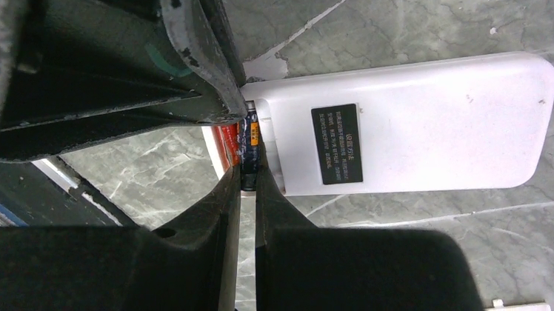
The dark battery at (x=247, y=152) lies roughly 1.4 centimetres from the fingertips.
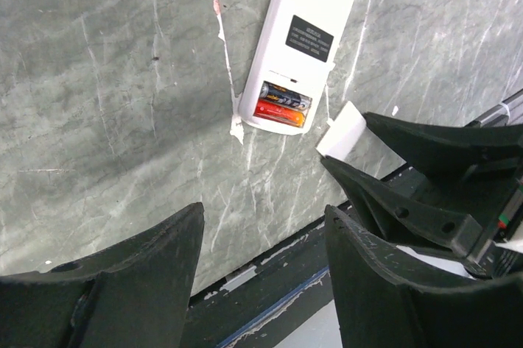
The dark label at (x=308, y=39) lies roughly 11.0 centimetres from the fingertips.
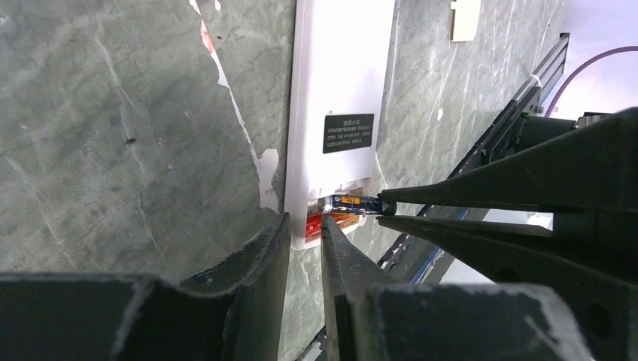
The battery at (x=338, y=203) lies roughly 2.1 centimetres from the fingertips.
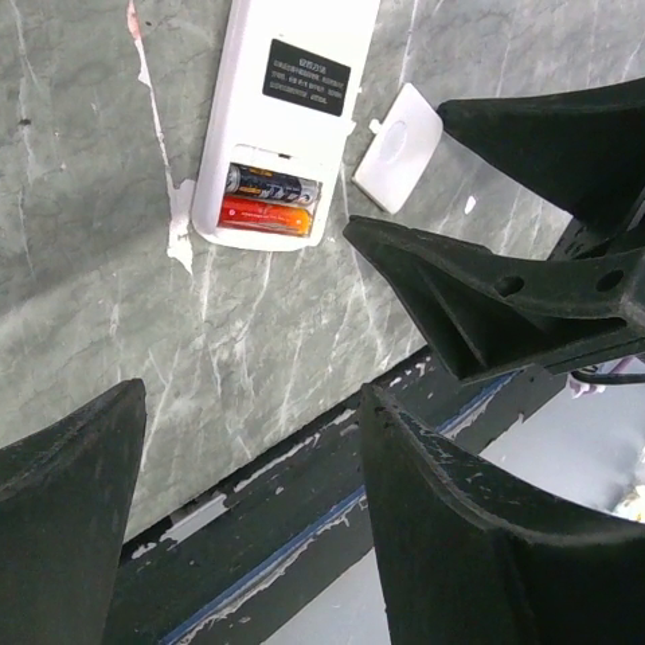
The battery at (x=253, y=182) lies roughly 8.3 centimetres from the fingertips.
